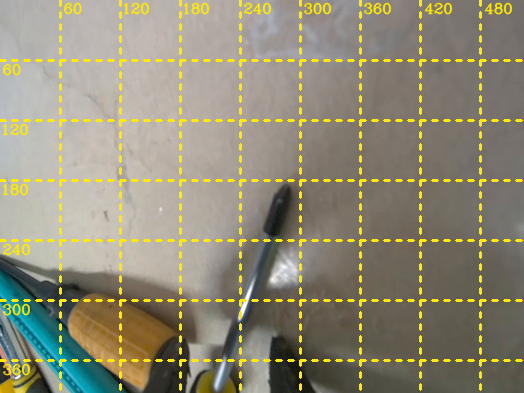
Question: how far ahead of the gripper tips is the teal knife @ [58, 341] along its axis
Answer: 48 mm.

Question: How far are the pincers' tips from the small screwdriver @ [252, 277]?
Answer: 27 mm.

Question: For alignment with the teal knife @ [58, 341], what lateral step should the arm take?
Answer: 90 mm to the left.

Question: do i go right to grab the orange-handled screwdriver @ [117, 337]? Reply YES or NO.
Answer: NO.

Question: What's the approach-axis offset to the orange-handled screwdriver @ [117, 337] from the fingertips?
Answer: 14 mm.

